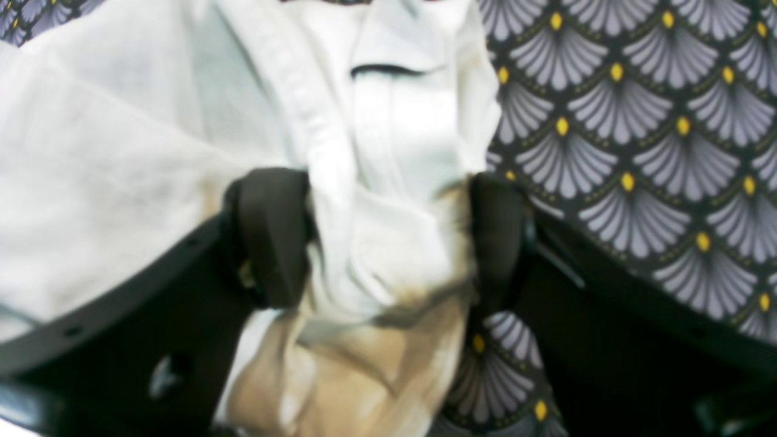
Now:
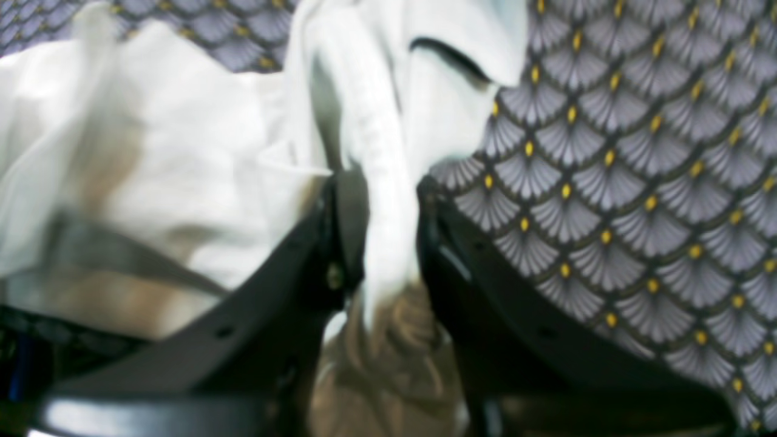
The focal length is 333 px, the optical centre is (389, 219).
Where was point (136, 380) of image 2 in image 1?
on the gripper
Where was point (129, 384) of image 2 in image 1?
on the gripper
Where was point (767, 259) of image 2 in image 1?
[738, 179]
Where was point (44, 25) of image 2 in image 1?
out of view
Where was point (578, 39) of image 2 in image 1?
out of view
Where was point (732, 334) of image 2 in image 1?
[699, 288]
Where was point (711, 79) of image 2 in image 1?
out of view
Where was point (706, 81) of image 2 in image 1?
out of view
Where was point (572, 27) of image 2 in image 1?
out of view
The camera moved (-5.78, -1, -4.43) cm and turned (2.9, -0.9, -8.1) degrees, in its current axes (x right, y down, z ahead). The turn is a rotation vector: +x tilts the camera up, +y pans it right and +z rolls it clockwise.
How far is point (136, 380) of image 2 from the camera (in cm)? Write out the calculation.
Match in image 1: it moves with the camera, so can't triangulate
Estimated depth ≈ 4.6 cm
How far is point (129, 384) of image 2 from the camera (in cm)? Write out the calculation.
Match in image 1: it moves with the camera, so can't triangulate
Estimated depth ≈ 4.5 cm
